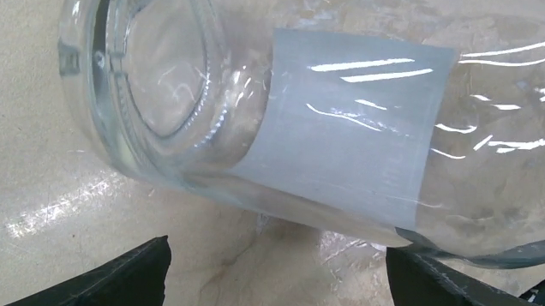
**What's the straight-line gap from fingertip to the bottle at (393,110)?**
around 10.4 centimeters

